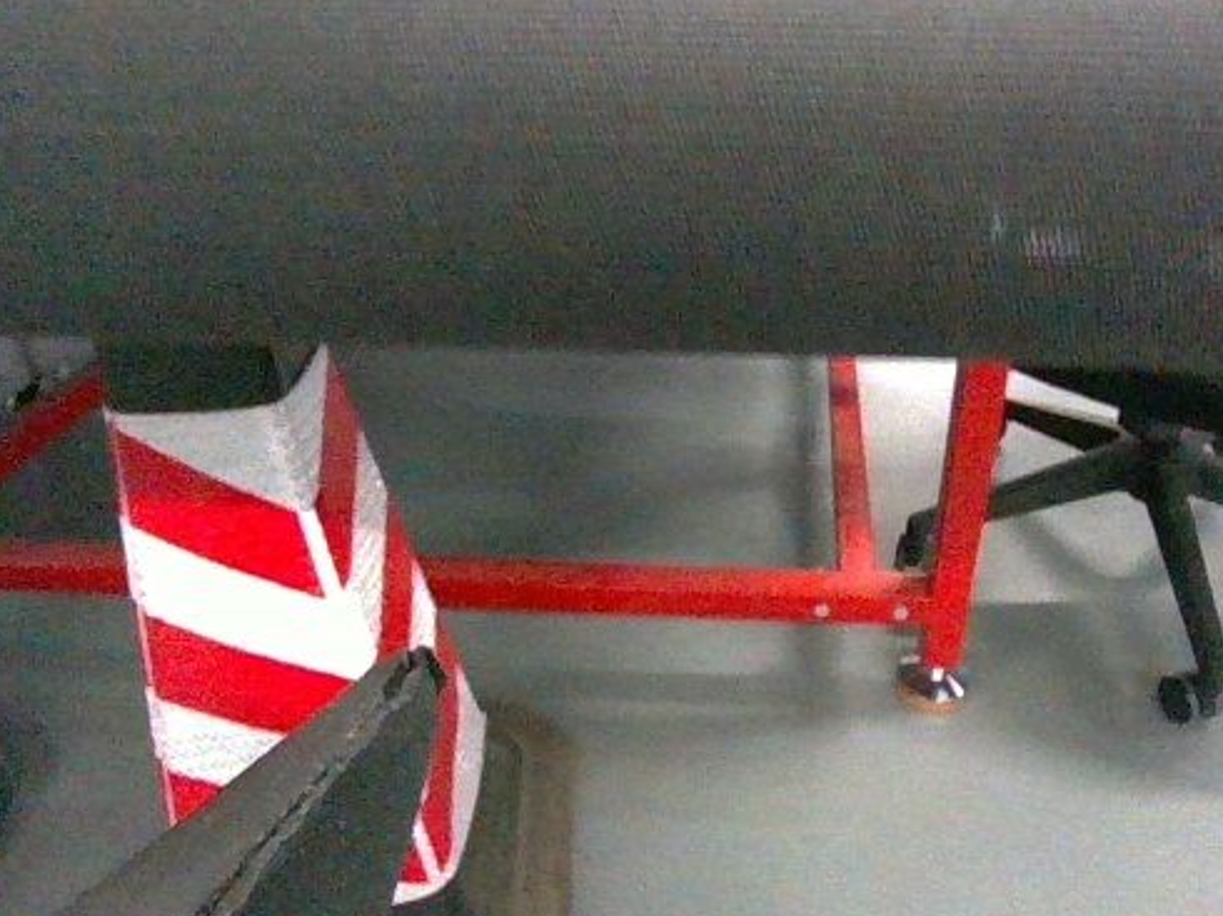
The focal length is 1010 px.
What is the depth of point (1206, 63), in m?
0.189
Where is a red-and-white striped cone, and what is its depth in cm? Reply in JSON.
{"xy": [273, 570], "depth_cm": 64.7}
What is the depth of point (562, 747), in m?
1.024
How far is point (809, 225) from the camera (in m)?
0.191
